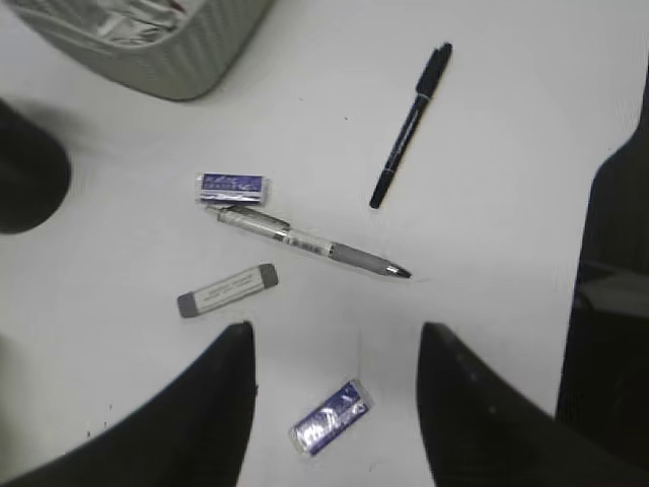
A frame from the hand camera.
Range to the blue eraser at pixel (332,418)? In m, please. 0.30
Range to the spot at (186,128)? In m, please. 0.38
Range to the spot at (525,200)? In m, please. 0.35
